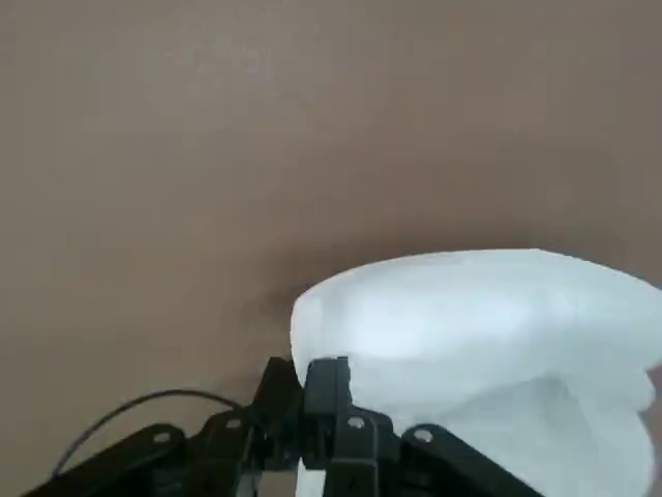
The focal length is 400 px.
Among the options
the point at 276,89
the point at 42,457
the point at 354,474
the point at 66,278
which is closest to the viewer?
the point at 354,474

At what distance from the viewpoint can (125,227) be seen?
17.3cm

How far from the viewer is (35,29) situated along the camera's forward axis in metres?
0.156

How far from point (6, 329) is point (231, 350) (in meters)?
0.106

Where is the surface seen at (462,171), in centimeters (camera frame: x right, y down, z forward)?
(5.3, -3.4, 16.5)

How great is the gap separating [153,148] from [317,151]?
68 mm

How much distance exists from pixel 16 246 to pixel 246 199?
0.107m

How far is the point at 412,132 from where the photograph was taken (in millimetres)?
162

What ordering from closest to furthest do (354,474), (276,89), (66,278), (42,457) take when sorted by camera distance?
(354,474), (276,89), (66,278), (42,457)

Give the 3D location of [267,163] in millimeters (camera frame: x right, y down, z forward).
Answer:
(-28, -37, 166)

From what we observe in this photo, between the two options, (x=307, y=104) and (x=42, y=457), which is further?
(x=42, y=457)

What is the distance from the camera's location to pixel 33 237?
0.175 meters

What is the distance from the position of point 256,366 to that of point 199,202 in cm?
7.9

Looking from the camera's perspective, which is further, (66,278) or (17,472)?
(17,472)

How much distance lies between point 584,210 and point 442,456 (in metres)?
0.128

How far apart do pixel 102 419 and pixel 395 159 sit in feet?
0.612

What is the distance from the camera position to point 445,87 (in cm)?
15.8

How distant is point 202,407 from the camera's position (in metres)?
0.193

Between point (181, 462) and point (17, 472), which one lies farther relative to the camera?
point (17, 472)

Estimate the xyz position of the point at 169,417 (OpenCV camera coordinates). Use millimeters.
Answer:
(-81, 81, 195)

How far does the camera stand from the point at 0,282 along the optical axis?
0.180 meters

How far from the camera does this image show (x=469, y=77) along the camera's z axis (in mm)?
157

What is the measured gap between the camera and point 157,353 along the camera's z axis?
18.7 cm
